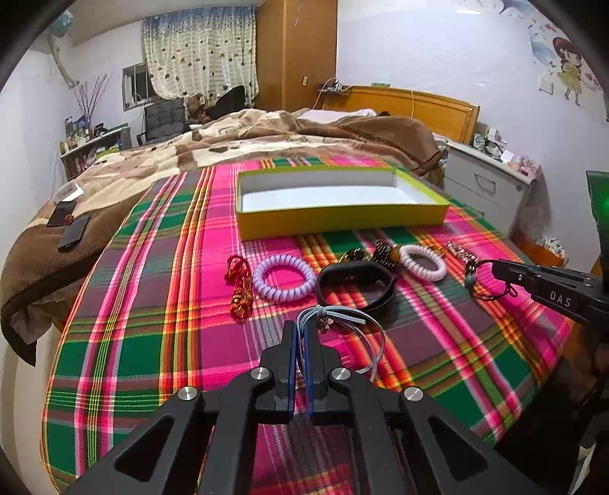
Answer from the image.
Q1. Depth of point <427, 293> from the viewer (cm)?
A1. 18.7 centimeters

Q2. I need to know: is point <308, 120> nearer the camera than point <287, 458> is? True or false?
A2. false

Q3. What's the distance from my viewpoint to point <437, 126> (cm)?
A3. 103.7 centimeters

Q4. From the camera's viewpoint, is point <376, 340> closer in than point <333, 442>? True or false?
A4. false

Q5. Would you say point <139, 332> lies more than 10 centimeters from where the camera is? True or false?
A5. true

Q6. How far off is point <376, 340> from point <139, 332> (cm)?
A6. 17.8 centimeters

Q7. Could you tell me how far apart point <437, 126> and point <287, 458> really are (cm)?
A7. 156.2 centimeters

